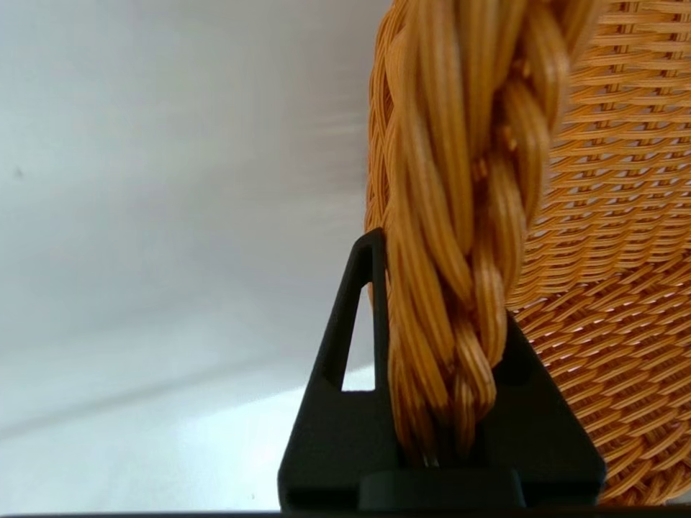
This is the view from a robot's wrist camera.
<question>What's the range from the camera to point (x=60, y=103)?</question>
<answer>About 14.5cm.</answer>
<question>Where along the depth axis is point (x=328, y=265), counting from the camera?</question>
<answer>Roughly 21.5cm.</answer>
<question>Could you estimate how far point (x=76, y=90) is from the camera?</question>
<answer>About 14.4cm from the camera.</answer>
<question>Compare the depth of point (x=32, y=329) and point (x=223, y=355). Which is farther?</question>
<answer>Point (x=223, y=355), it's more distant.</answer>
<question>What's the distance to point (x=230, y=334) from the camera position?</question>
<answer>About 21.8cm.</answer>
<question>Tell me how far it is between point (x=230, y=334) and point (x=223, y=355).</question>
<answer>They're about 1.3cm apart.</answer>
<question>Tell me how far into the scene point (x=60, y=308) sits, measured from the camera.</question>
<answer>Depth: 18.2cm.</answer>
